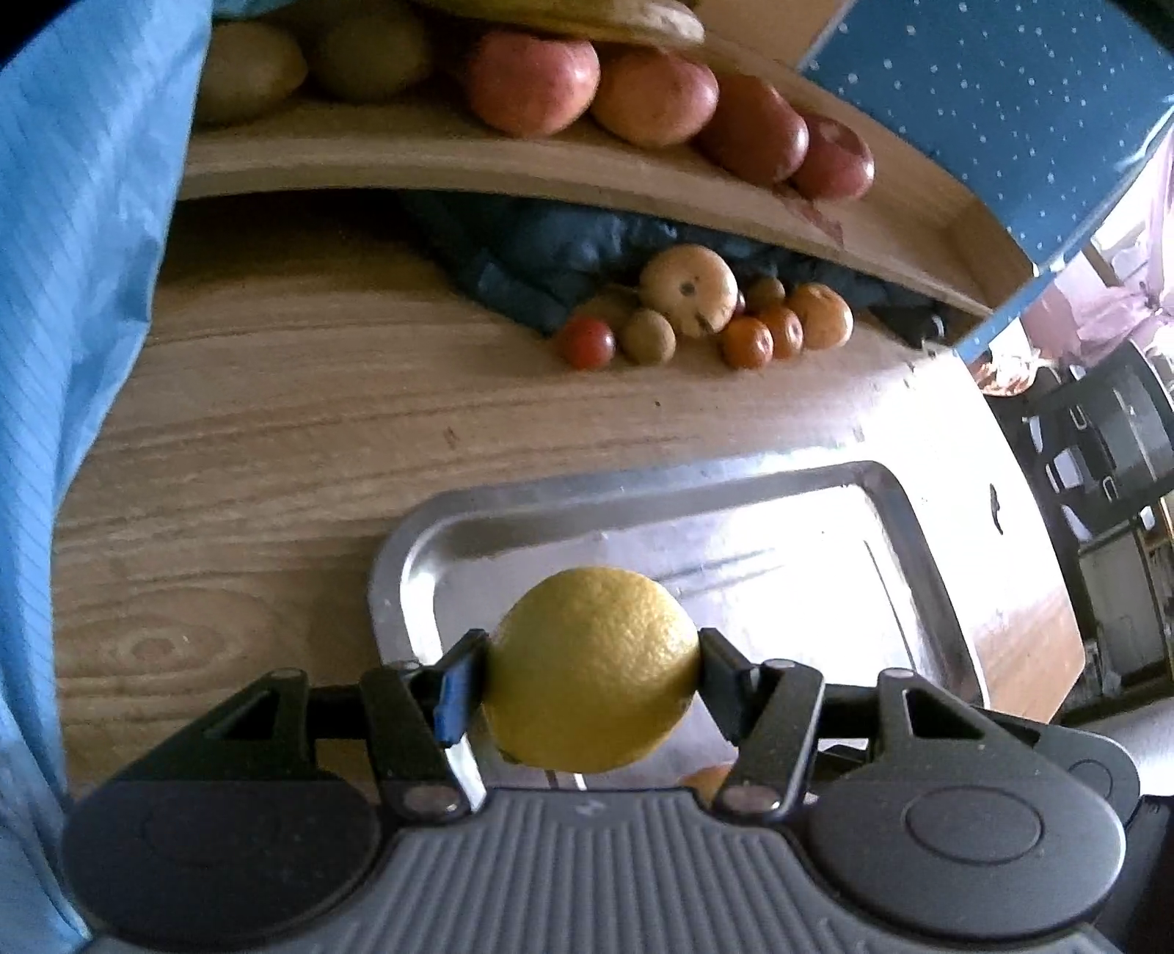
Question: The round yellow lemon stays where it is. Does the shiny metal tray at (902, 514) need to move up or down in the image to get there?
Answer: down

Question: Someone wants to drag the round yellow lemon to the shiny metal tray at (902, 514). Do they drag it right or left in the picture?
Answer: right

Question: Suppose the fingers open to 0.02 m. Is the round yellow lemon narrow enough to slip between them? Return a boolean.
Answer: false

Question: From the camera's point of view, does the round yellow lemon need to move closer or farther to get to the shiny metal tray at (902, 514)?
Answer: farther

